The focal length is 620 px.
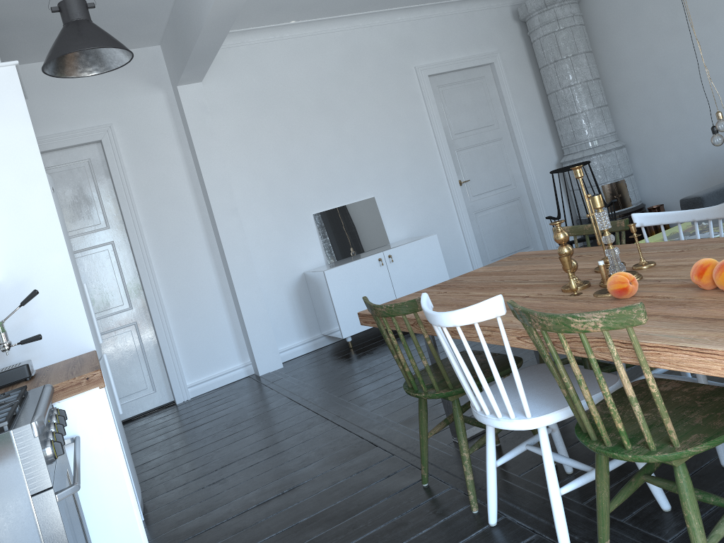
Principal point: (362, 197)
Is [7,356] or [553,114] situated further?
[553,114]

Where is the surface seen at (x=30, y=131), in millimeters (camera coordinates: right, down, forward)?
(-1648, -329, 3098)

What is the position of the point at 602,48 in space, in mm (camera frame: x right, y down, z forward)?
(2749, -1700, 7109)

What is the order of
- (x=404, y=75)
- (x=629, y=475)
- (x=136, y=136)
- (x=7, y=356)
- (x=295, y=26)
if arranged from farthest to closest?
1. (x=404, y=75)
2. (x=295, y=26)
3. (x=136, y=136)
4. (x=7, y=356)
5. (x=629, y=475)

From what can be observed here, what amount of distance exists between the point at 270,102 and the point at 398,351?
13.2ft

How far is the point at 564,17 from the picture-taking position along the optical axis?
6892 mm

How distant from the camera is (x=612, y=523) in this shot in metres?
2.00

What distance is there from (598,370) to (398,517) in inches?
50.9

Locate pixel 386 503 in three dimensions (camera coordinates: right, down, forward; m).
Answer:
(0.10, 1.26, 2.56)

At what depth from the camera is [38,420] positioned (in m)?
1.69

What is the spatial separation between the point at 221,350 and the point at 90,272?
1.30 meters

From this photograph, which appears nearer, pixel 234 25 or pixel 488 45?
pixel 234 25

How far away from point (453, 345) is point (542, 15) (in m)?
5.85

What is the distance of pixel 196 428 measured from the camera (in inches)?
175

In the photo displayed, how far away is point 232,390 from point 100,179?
2.13 meters

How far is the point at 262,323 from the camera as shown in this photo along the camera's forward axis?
18.1ft

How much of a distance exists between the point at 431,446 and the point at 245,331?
287cm

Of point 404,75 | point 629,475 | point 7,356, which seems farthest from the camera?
point 404,75

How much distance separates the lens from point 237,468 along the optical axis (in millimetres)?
3419

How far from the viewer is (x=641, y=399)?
5.90 ft

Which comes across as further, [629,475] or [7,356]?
[7,356]

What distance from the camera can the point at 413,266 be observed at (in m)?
5.81

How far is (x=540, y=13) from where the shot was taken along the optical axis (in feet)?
22.9
